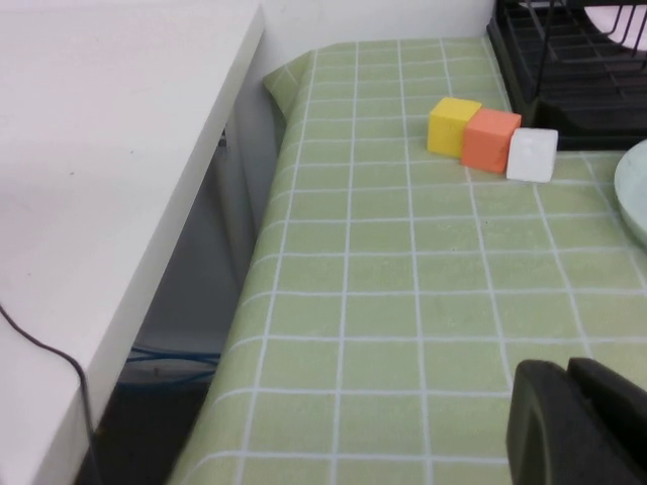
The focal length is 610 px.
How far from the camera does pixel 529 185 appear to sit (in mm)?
489

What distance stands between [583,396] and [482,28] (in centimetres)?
72.1

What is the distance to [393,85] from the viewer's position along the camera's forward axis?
25.67 inches

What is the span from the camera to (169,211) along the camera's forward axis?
0.449 metres

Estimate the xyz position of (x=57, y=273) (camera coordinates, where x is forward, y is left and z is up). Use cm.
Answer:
(40.5, 17.3, -1.5)

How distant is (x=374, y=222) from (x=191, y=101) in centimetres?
23.0

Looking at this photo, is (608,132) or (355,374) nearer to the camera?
(355,374)

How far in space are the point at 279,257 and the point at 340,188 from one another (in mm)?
97

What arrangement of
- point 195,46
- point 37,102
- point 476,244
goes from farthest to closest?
point 195,46 > point 37,102 > point 476,244

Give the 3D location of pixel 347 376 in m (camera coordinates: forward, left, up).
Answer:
(0.356, -0.016, -0.073)

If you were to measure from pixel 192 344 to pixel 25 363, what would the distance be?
76.2 centimetres

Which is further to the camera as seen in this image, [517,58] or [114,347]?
[517,58]

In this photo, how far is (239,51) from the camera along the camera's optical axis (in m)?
0.670

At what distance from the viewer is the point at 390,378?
35.2cm

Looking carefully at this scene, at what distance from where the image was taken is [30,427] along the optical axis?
12.49 inches

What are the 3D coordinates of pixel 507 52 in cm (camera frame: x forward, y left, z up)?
(64.1, -19.5, 20.8)

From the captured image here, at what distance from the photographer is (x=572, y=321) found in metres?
0.377

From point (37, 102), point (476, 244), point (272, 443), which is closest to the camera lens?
point (272, 443)

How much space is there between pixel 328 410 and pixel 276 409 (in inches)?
1.13

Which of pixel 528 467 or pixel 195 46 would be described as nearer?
pixel 528 467

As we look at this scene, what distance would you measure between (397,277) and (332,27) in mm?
447

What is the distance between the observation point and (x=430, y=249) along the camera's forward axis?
0.439 metres

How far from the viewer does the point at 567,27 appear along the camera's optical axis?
65.1 centimetres
